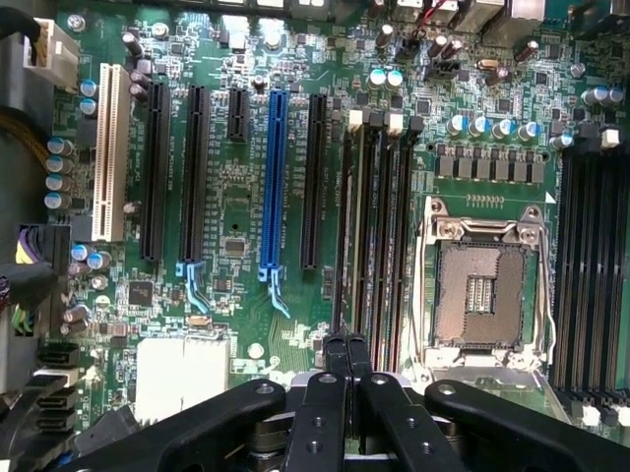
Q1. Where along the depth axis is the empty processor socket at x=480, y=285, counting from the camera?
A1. About 21.3 cm.

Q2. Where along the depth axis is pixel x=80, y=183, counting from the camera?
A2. About 19.8 cm.

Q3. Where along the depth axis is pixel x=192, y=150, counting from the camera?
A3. About 19.4 cm.

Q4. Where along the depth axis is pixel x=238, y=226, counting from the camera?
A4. About 20.6 cm.

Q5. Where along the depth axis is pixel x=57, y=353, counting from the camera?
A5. About 19.3 cm.

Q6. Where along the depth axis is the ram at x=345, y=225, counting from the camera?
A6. About 20.7 cm.

